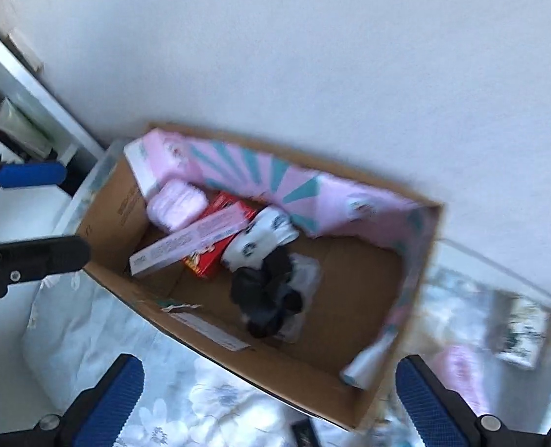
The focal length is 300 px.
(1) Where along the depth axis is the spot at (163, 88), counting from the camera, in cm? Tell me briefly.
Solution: Along the camera's viewing axis, the spot at (163, 88) is 25.8 cm out.
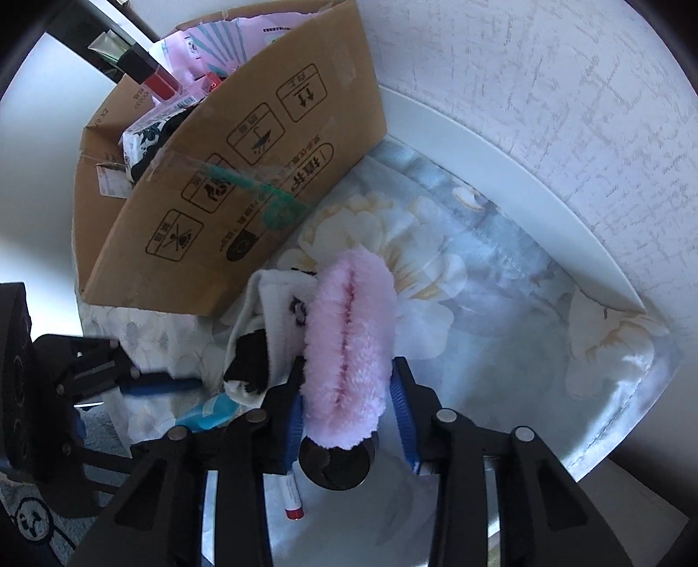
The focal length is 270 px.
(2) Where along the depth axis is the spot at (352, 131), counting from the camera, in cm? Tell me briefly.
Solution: Along the camera's viewing axis, the spot at (352, 131) is 12.6 cm out.
